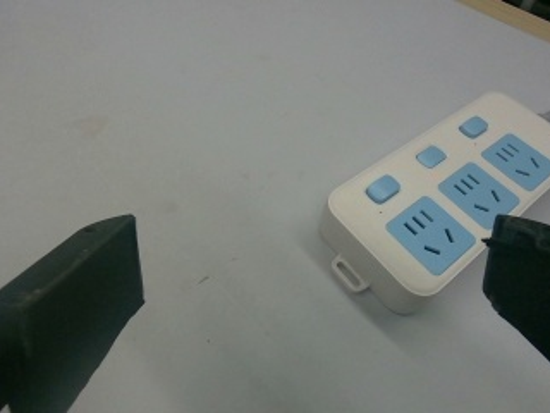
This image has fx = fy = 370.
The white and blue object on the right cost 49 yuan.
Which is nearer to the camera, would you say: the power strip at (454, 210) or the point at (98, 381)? Looking at the power strip at (454, 210) and the point at (98, 381), the camera sits closer to the point at (98, 381).
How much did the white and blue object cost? It cost 49 yuan.
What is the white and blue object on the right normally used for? It is used to plug in several electrical devices at once.
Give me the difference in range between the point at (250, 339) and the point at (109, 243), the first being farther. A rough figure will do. The offset in depth of the point at (250, 339) relative to the point at (109, 243) is 100 millimeters.
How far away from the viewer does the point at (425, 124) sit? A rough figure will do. Measured from the camera, the point at (425, 124) is 273 millimeters away.
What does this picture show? A white power strip with three light blue sockets and three blue switches lies on a pale surface, with dark gripper fingers at the left and right edges.
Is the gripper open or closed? It is open.
